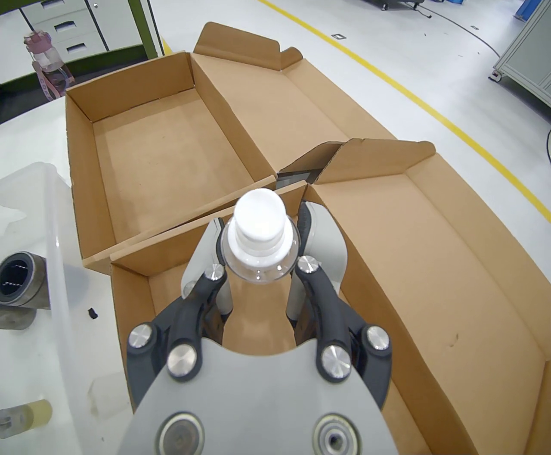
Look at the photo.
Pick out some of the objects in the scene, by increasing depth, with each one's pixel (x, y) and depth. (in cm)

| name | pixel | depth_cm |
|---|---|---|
| brown cardboard box | [465, 311] | 19.1 |
| brown cardboard box | [155, 146] | 33.2 |

